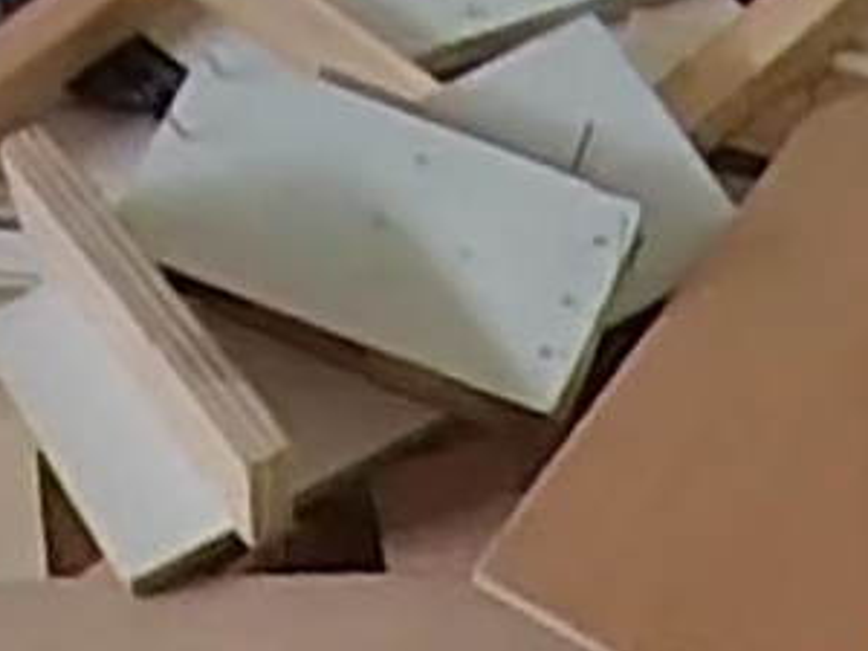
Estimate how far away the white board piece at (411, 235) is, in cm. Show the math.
Endpoints: (151, 140), (605, 318)
Actual size ≈ 17.9 cm
Size in the image = √((605 − 151)² + (318 − 140)²) = 488 px
Focal length ≈ 2270 px
Distance from the camera = focal length × actual size / size in the image = 2270 × 17.9 / 488 = 83.3 cm
